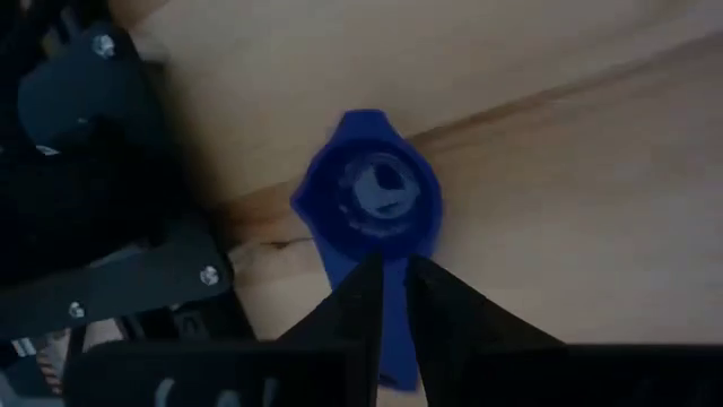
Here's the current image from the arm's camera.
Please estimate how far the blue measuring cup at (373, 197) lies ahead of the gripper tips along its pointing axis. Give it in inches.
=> 1.5 inches
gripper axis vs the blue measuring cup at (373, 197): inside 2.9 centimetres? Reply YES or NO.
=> YES
